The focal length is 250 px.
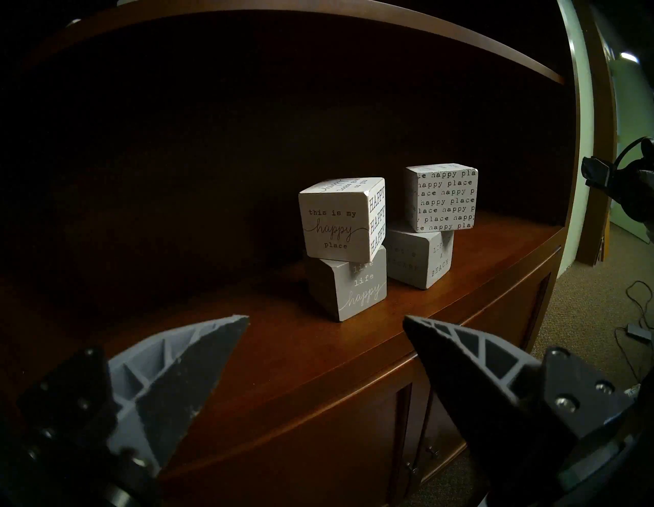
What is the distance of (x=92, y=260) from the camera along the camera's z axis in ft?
1.138

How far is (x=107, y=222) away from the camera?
1.129ft

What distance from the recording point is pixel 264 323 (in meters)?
0.309

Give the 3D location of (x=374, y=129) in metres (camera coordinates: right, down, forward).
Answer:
(0.103, -0.252, 0.496)

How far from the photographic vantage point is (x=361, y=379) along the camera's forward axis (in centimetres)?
25.6

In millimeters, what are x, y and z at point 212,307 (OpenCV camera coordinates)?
(-165, 82, 356)

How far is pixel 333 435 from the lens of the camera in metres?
0.262

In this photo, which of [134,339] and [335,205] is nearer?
[335,205]

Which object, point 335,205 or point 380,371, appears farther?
point 380,371

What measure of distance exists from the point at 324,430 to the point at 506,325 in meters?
0.360

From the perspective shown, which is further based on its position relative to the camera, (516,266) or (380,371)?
(516,266)

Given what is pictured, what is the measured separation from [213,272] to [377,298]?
30.2cm

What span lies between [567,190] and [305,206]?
0.541m

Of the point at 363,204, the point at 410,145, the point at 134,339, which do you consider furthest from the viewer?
the point at 410,145

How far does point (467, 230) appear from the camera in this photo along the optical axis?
0.494 m

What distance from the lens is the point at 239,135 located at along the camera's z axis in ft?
1.292

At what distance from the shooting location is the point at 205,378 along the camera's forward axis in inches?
3.17

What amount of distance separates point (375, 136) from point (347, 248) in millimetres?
345

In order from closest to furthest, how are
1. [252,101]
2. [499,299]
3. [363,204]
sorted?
[363,204] → [499,299] → [252,101]

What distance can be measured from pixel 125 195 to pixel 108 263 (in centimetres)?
11.7

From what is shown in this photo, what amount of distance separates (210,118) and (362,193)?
0.299m

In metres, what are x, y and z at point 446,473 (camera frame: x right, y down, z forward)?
(0.401, 0.733, 0.673)

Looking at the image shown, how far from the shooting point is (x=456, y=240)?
45.7 centimetres
